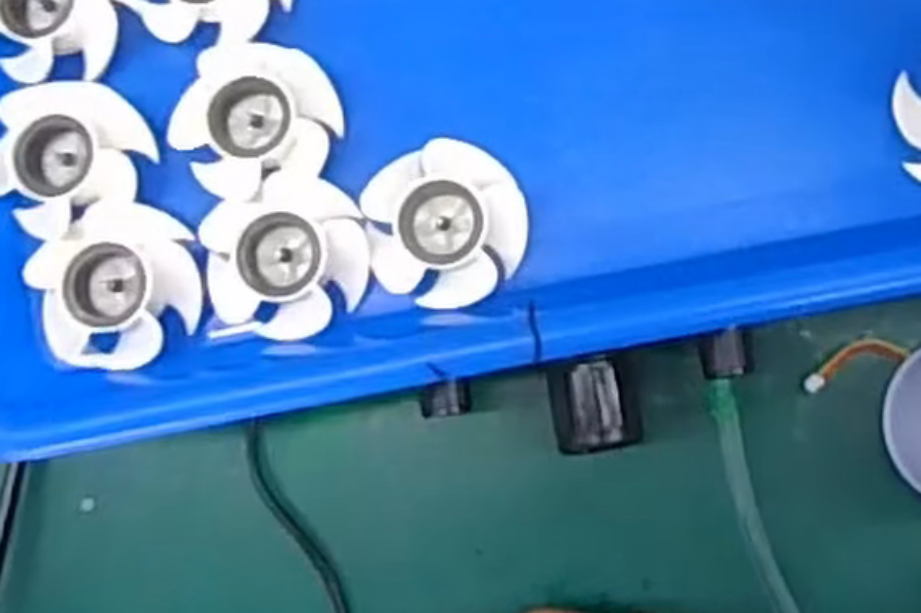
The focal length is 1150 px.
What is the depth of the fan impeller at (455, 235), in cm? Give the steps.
Endpoints: (444, 138), (444, 311)
Physical size: about 4.8 cm
Apparent size = 311 - 138 = 173 px
Depth = focal length * physical size / apparent size = 1150 * 4.8 / 173 = 31.9 cm
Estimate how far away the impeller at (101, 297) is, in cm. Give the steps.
Endpoints: (24, 279), (202, 279)
Physical size: about 4.9 cm
Apparent size = 202 - 24 = 178 px
Depth = focal length * physical size / apparent size = 1150 * 4.9 / 178 = 31.7 cm
